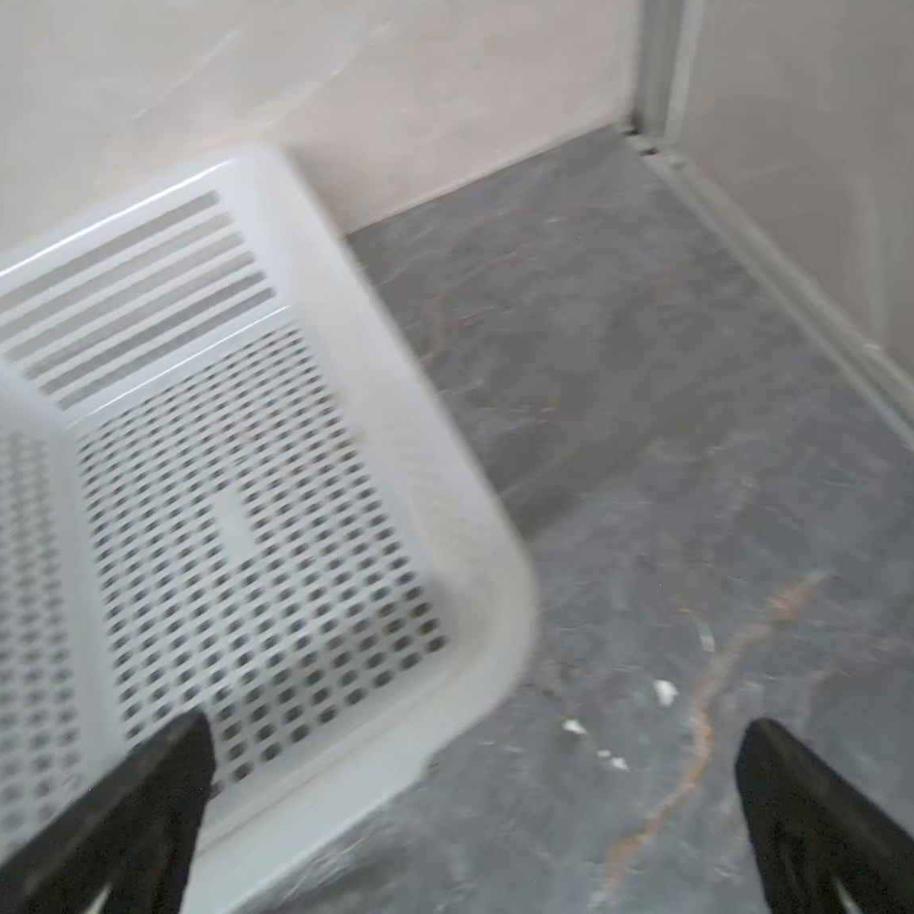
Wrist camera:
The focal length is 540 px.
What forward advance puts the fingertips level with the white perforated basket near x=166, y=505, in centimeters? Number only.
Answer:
22.9
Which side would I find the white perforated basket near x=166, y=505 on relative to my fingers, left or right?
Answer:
left
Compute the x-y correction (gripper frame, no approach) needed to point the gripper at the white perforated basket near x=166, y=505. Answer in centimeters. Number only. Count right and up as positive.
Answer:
[-20.7, -10.6]
